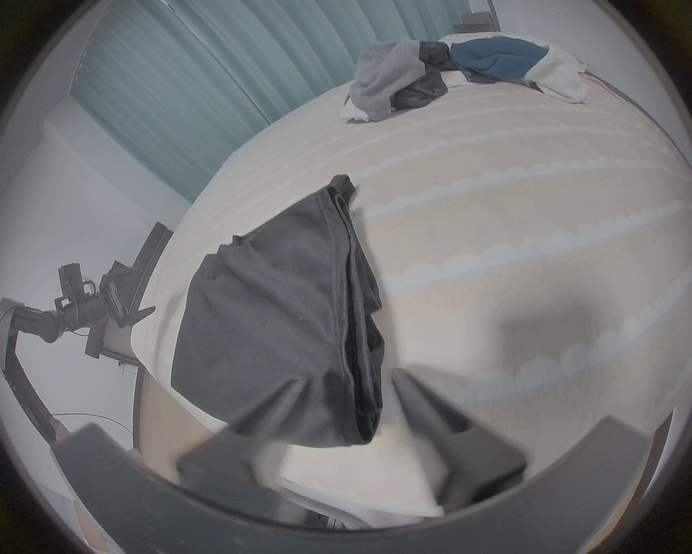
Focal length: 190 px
Looking at this photo, is pixel x=416, y=180 farther from the camera than pixel x=489, y=416?

yes

What distance separates pixel x=236, y=227 from the camera? Use a full sentence.

Pixel x=236, y=227 has a depth from the camera of 31.3 cm.

How far off is pixel x=378, y=421 from whoever took this picture? Use a full sentence.

Along the camera's viewing axis, pixel x=378, y=421 is 10.0 cm out.

What is the distance between the camera and pixel x=305, y=238? Use a full sentence.

Measured from the camera, pixel x=305, y=238 is 19.4 cm away.

What is the distance between the camera and pixel x=367, y=246? Use a full sentence.

The distance between the camera and pixel x=367, y=246 comes out to 15.7 cm.

Distance of pixel x=371, y=221 from the lens? Use a full sentence.

Pixel x=371, y=221 lies at roughly 16.8 cm from the camera.

What is the true 3D distance from pixel x=367, y=246 to pixel x=371, y=221? Use a full sentence.

Measured in 3D, the distance from pixel x=367, y=246 to pixel x=371, y=221 is 2.8 cm.

